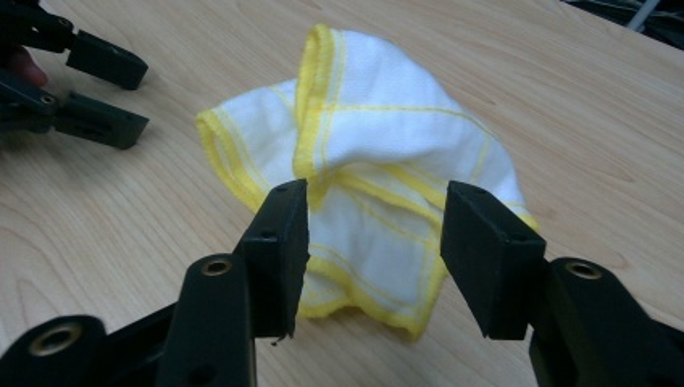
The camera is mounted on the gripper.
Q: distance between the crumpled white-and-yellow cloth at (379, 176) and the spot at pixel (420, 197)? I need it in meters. My estimate is 0.024 meters.
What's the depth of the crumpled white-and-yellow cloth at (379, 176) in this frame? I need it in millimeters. 156 millimeters from the camera.
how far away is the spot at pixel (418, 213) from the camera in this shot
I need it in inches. Estimated at 6.6 inches.
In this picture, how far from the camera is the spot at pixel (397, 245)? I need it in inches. About 6.6 inches.
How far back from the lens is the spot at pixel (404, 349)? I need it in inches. Maybe 6.2 inches.
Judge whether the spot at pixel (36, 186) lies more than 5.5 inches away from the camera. Yes
